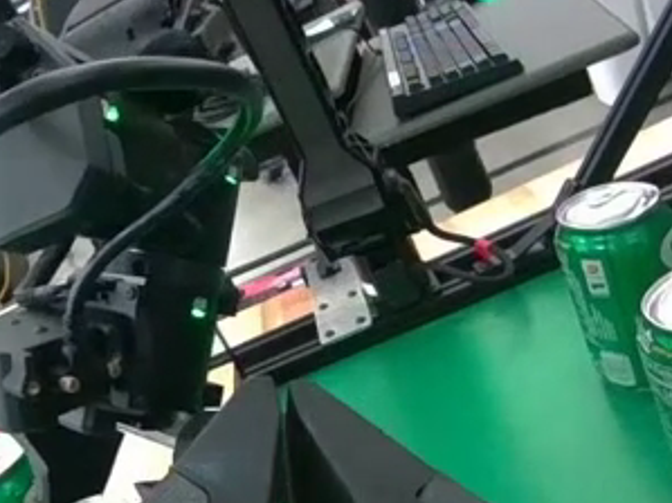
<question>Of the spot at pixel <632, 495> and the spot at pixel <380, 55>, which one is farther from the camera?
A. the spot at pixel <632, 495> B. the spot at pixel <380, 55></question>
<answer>B</answer>
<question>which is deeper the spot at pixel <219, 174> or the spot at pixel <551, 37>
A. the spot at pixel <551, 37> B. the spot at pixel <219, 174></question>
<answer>A</answer>
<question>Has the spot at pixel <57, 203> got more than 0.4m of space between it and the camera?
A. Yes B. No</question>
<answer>B</answer>
